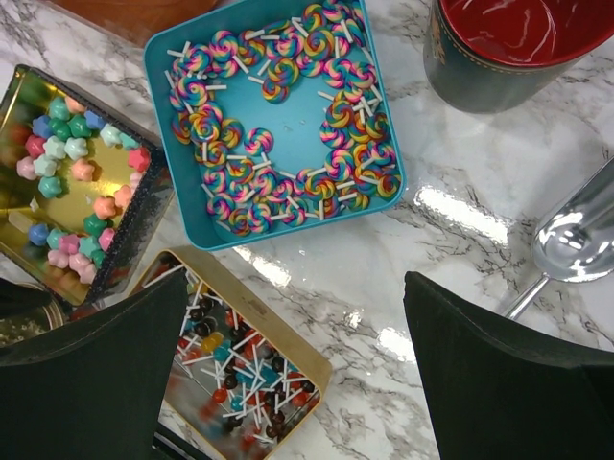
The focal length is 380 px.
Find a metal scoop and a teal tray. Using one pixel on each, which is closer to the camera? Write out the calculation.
Metal scoop: at (572, 249), depth ≈ 29.0 cm
Teal tray: at (293, 120), depth ≈ 34.1 cm
Comparison: 29.0 < 34.1
Closer to the camera: metal scoop
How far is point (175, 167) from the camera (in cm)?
31.5
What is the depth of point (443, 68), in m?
0.258
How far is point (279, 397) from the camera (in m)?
0.351
